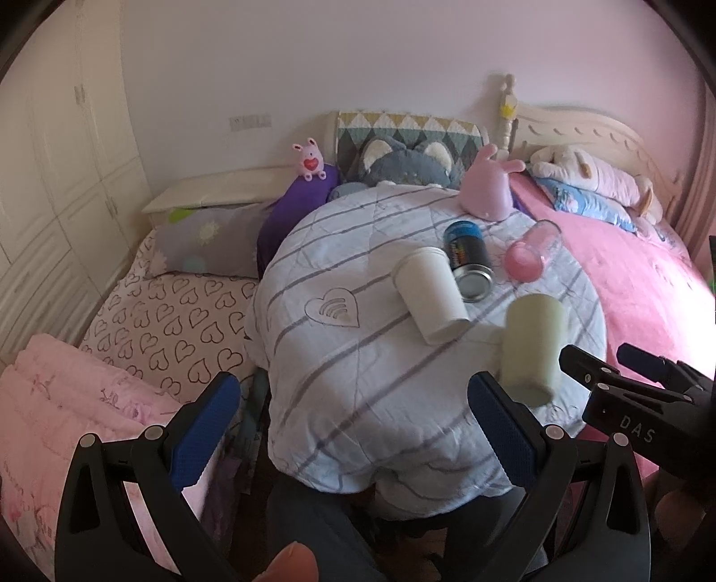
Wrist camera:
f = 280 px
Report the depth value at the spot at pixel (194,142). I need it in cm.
128.6 cm.
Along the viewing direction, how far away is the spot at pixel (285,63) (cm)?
96.5 cm.
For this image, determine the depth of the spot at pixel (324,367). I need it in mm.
279 mm.
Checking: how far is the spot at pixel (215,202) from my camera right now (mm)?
1153 mm.
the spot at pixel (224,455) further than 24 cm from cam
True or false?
True.
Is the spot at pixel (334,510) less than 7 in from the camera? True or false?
False.
